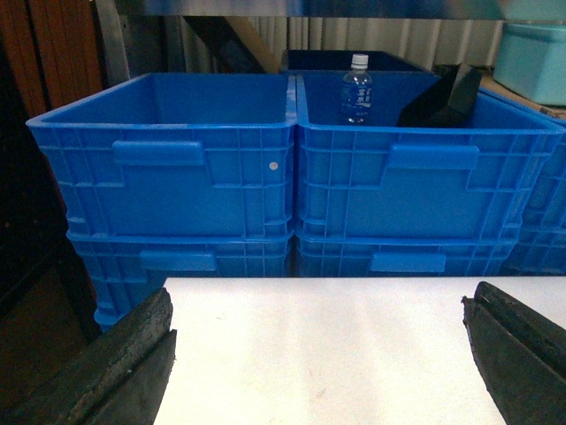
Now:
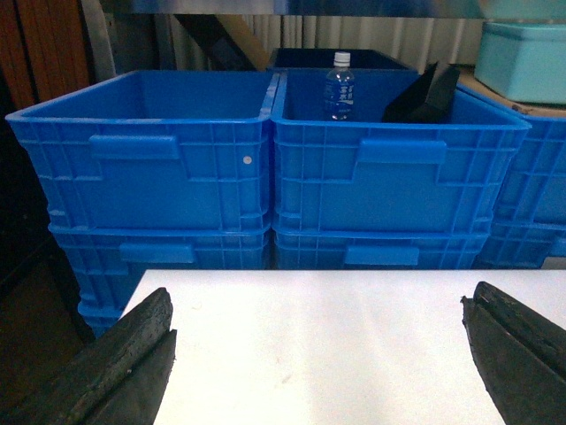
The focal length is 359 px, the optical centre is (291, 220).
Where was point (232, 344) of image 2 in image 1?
[261, 356]
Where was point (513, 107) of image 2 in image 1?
[541, 110]
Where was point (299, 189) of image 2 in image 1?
[325, 195]
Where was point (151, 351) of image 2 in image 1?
on the gripper
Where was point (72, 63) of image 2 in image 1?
[85, 66]
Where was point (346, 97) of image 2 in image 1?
[363, 100]
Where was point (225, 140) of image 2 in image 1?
[251, 145]
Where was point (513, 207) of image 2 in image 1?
[541, 212]
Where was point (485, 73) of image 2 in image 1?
[507, 75]
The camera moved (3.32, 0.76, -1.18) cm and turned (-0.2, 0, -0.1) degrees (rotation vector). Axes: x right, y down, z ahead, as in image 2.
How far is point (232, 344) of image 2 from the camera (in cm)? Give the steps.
In image 1: (261, 356)
Lens distortion: small
Corrected for the turn = (261, 356) rotated by (0.2, 0, 0.1) degrees = (261, 355)
Parallax in x = 261 - 232 = 29 px
Pixels from centre = 261 - 291 = -30 px
Depth = (focal length * move right - pixels from centre * move ahead) / parallax = (359 * 3.32 - (-30) * (-1.18)) / 29 = (1191.88 - 35.4) / 29 = 1156.48 / 29 = 39.9 cm
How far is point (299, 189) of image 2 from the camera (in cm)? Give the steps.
In image 1: (325, 195)
Lens distortion: small
Corrected for the turn = (325, 195) rotated by (0.2, 0, 0.1) degrees = (325, 194)
Parallax in x = 325 - 299 = 26 px
Pixels from centre = 325 - 291 = 34 px
Depth = (focal length * move right - pixels from centre * move ahead) / parallax = (359 * 3.32 - 34 * (-1.18)) / 26 = (1191.88 - (-40.12)) / 26 = 1232 / 26 = 47.4 cm
